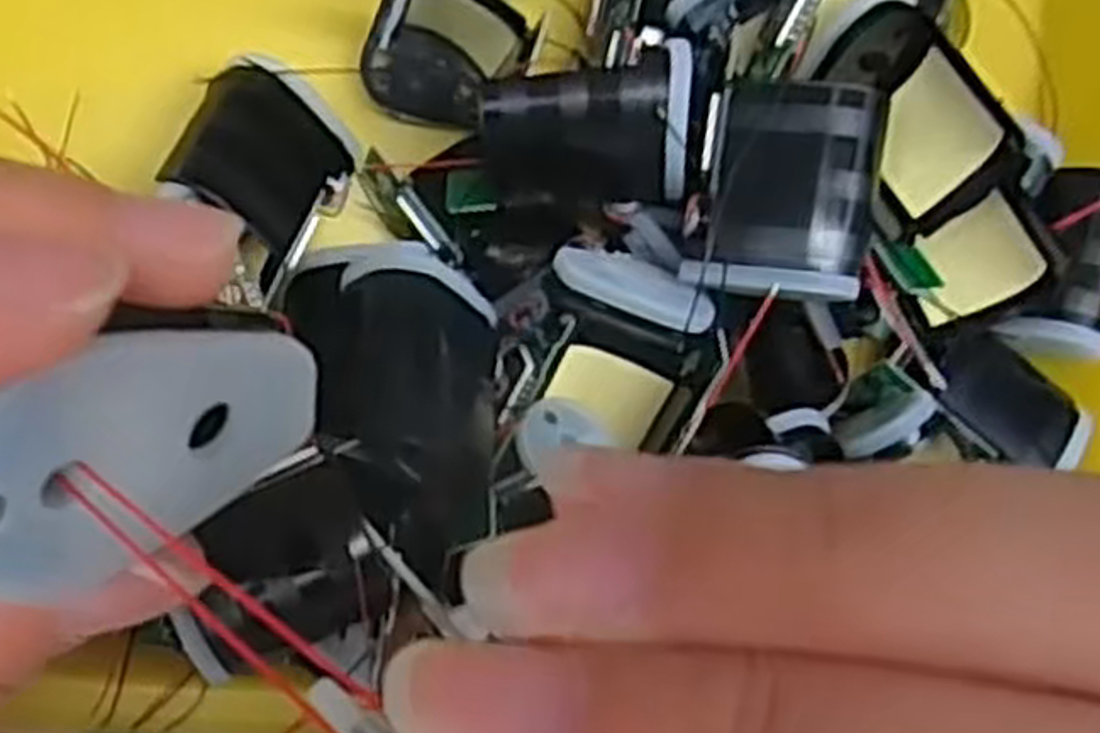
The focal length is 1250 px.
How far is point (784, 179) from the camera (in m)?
0.245
